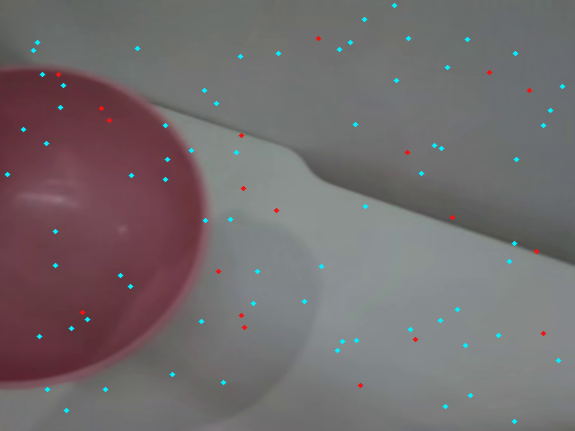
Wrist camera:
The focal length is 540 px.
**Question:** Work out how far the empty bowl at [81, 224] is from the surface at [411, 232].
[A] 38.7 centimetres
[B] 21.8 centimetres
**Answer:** [B] 21.8 centimetres

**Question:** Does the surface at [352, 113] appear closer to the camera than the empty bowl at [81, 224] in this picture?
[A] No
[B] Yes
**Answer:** [A] No

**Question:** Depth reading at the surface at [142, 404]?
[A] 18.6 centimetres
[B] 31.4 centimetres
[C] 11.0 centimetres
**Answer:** [B] 31.4 centimetres

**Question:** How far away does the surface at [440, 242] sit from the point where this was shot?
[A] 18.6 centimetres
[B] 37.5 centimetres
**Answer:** [B] 37.5 centimetres

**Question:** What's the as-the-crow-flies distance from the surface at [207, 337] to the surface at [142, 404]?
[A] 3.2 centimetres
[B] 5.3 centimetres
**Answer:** [B] 5.3 centimetres

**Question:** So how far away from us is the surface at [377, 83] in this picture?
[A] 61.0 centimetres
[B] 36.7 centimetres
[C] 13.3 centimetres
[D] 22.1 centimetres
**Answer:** [B] 36.7 centimetres

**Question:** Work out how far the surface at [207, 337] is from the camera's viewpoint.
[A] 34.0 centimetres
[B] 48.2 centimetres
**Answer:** [A] 34.0 centimetres

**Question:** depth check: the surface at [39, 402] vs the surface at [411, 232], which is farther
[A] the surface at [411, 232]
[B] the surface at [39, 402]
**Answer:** [A] the surface at [411, 232]

